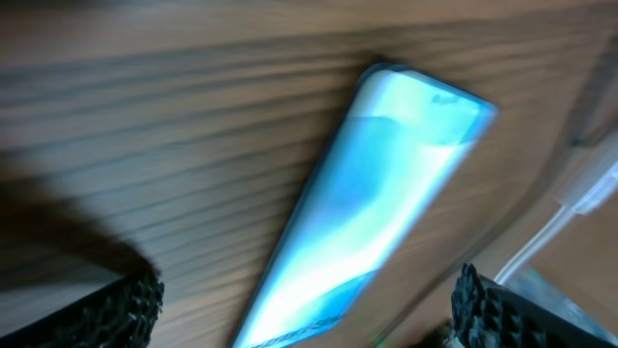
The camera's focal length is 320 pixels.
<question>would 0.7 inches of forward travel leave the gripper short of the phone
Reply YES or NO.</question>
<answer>YES</answer>
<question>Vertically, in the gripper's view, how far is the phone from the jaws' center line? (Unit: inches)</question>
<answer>1.6 up</answer>
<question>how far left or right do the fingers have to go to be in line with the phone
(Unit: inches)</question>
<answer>1.5 to the right</answer>
